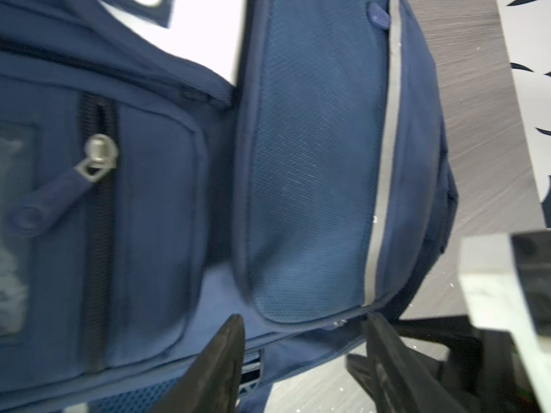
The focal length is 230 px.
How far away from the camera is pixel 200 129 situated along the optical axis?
0.117 meters

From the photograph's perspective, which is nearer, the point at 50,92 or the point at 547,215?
the point at 50,92

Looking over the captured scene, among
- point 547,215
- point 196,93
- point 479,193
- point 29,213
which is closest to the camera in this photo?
point 29,213

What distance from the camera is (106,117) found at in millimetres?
101

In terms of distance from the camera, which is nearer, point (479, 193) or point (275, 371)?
point (275, 371)

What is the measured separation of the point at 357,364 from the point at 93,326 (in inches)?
5.74

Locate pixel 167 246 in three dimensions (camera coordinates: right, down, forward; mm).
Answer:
(-51, 18, 117)

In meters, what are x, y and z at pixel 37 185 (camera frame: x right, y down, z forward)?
(-0.085, -0.007, 0.093)

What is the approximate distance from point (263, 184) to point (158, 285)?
66 mm

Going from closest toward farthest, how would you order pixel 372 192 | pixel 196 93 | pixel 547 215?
1. pixel 196 93
2. pixel 372 192
3. pixel 547 215

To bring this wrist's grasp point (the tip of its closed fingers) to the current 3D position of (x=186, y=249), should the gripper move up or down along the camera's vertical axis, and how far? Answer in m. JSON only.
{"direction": "up", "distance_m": 0.028}

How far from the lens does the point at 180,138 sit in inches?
4.40

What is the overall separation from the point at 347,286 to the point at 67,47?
168 mm

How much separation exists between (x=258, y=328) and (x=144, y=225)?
3.28 inches

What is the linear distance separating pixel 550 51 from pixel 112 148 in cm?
67.4

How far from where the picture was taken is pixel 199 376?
72 millimetres

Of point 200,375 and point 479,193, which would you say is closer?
point 200,375

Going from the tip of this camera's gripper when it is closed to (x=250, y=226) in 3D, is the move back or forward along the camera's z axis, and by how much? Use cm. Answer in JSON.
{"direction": "forward", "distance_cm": 2.0}

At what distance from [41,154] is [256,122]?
8.0 cm

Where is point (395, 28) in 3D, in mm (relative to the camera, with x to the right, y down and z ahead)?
(84, -116, 149)

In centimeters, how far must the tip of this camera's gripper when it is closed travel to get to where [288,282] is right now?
3.5

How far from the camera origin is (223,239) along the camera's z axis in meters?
0.127

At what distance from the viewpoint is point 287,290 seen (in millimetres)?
130

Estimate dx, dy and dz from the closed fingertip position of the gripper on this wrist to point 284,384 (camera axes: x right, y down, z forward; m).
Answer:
(-0.001, 0.109, 0.126)

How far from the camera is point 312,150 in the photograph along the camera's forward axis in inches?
5.01

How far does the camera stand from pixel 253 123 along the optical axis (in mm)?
110

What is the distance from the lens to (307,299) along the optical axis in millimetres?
134
